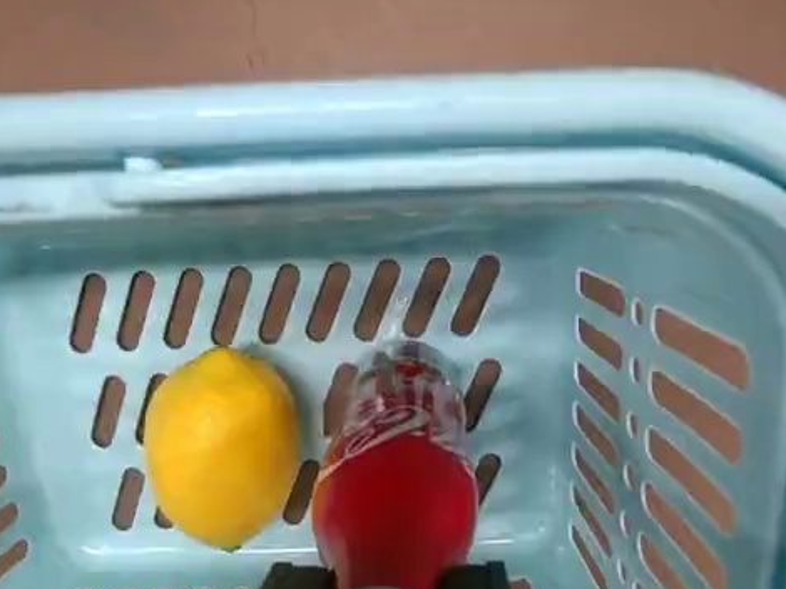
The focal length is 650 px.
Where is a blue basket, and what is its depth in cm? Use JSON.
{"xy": [393, 109], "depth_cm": 9.9}
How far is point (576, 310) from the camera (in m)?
0.272
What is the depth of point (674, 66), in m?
0.259
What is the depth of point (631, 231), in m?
0.199
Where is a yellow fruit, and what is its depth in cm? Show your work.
Location: (221, 447)
Edges: (221, 347), (221, 549)
Size in pixels = 549 - 347 = 202 px
Real size ≈ 8.6 cm
Distance = focal length × real size / size in pixels = 650 × 8.6 / 202 = 27.7 cm
